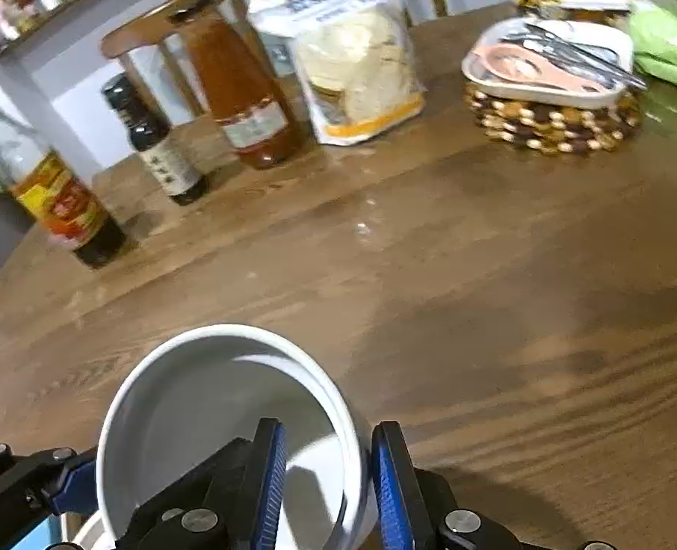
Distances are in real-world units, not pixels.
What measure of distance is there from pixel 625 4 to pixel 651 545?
53.1 cm

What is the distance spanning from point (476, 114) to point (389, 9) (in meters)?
0.123

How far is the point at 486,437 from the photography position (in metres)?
0.218

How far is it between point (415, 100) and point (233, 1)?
0.891 meters

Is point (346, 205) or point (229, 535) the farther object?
point (346, 205)

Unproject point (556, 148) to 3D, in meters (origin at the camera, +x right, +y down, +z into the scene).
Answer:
(0.174, -0.104, 0.330)

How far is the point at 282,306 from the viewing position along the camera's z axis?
1.075 ft

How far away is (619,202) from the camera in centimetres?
28.3

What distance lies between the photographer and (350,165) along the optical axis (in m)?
0.413

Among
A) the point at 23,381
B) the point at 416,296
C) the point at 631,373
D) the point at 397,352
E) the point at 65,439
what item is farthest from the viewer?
the point at 23,381

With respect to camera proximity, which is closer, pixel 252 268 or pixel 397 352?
pixel 397 352

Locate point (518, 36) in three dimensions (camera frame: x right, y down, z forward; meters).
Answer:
(0.166, -0.223, 0.363)

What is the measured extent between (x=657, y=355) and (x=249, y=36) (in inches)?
46.07

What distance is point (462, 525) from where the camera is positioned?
74mm

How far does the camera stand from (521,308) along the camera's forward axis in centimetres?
26.0

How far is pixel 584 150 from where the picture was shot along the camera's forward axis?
1.055 feet

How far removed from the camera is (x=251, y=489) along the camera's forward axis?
8.5cm

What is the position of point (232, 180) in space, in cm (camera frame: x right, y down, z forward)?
(-11.1, -10.1, 47.1)

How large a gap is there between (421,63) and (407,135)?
16.2cm

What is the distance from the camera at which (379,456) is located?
0.104m

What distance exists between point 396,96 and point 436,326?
233mm

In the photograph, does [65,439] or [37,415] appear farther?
[37,415]

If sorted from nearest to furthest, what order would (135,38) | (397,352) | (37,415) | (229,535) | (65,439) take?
1. (229,535)
2. (397,352)
3. (65,439)
4. (37,415)
5. (135,38)
